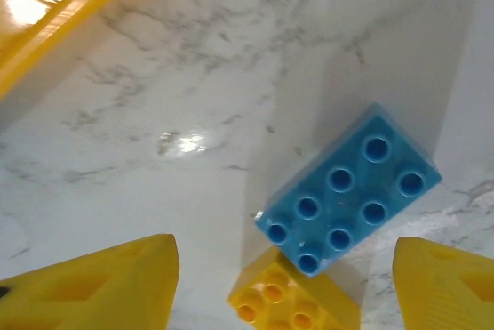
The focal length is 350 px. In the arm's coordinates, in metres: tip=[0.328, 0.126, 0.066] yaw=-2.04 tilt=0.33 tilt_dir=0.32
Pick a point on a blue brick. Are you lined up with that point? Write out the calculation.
Blue brick: at (348, 189)
Where the gripper would land: (307, 205)
Error right in the picture ~ 0.014 m
Error up in the picture ~ 0.007 m
Picture right, in the arm's axes = (cos(yaw), sin(yaw)) = (cos(-2.04), sin(-2.04)) = (-0.452, -0.892)
Picture up, in the arm's axes = (-sin(yaw), cos(yaw)) = (0.892, -0.452)
Move = error right * picture right + error up * picture up = 0.014 * (-0.452, -0.892) + 0.007 * (0.892, -0.452) = (0.000, -0.016) m
Goal = tip + move = (0.328, 0.126) + (0.000, -0.016) = (0.328, 0.110) m
Length of the move = sqrt(0.000**2 + (-0.016)**2) = 0.016 m
Lined up (within 0.02 m)? 0.016 < 0.02, so yes
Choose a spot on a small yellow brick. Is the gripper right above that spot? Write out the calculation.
Small yellow brick: at (293, 303)
Where the gripper would land: (307, 205)
Error right in the picture ~ -0.006 m
Error up in the picture ~ -0.045 m
Picture right, in the arm's axes = (cos(yaw), sin(yaw)) = (cos(-2.04), sin(-2.04)) = (-0.452, -0.892)
Picture up, in the arm's axes = (-sin(yaw), cos(yaw)) = (0.892, -0.452)
Move = error right * picture right + error up * picture up = -0.006 * (-0.452, -0.892) + (-0.045) * (0.892, -0.452) = (-0.037, 0.026) m
Goal = tip + move = (0.328, 0.126) + (-0.037, 0.026) = (0.291, 0.152) m
Length of the move = sqrt((-0.037)**2 + 0.026**2) = 0.045 m
Lined up (within 0.02 m)? 0.045 >= 0.02, so no
